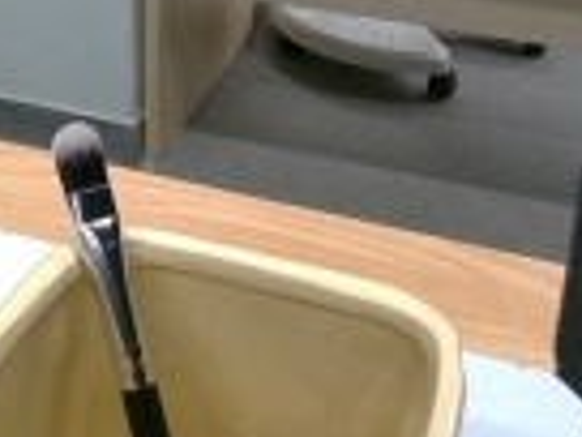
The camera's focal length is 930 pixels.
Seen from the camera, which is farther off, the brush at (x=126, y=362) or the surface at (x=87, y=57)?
the surface at (x=87, y=57)
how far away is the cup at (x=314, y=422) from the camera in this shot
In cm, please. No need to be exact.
~20 centimeters
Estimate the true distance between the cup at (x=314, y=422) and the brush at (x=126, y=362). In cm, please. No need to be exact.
~4 centimeters
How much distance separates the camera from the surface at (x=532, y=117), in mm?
~1862 millimeters
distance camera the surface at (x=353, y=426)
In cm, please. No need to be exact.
~20 centimeters
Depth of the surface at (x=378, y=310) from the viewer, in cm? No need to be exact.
~18 centimeters
